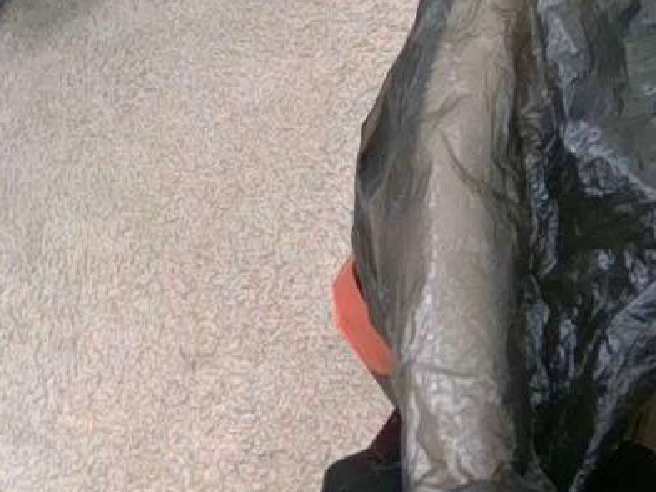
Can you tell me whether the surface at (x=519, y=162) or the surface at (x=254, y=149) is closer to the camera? the surface at (x=519, y=162)
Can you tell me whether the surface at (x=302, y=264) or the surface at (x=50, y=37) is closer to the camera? the surface at (x=302, y=264)
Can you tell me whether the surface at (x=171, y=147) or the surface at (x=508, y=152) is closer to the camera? the surface at (x=508, y=152)
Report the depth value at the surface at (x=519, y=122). 0.12 m
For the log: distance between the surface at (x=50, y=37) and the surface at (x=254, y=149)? 0.18 m
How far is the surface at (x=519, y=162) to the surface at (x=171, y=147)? 0.40 m
